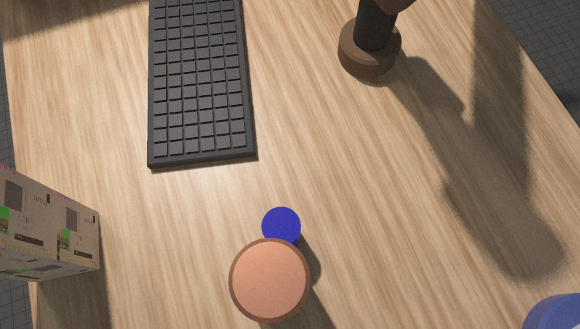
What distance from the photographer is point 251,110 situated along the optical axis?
1.614 feet

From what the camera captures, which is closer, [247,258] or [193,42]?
[247,258]

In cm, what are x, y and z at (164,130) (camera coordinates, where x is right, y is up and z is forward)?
(-15.4, 4.1, 47.0)

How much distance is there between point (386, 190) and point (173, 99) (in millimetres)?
287

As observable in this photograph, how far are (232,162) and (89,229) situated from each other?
174 millimetres

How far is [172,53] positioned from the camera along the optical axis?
0.51m

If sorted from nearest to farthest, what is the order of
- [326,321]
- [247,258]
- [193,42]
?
[247,258]
[326,321]
[193,42]

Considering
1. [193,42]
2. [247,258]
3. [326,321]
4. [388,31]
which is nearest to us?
[247,258]

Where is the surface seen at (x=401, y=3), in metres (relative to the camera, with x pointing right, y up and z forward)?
(0.116, 0.166, 0.398)

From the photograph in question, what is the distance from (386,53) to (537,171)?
0.23 m

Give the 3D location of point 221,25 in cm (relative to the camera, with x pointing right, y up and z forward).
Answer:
(-9.4, 19.1, 52.6)

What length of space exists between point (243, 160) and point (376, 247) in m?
0.19

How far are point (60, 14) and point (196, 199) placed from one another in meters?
0.36

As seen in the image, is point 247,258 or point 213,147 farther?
point 213,147

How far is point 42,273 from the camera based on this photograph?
389mm

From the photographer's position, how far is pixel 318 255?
0.43 meters

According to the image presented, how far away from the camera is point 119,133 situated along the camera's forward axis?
489 mm

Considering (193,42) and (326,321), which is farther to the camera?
(193,42)

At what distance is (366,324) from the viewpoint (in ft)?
1.32

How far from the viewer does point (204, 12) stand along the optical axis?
535mm

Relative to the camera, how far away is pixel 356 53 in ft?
1.58

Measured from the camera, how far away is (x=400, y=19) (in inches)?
21.41

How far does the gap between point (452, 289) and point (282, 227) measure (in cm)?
19.9
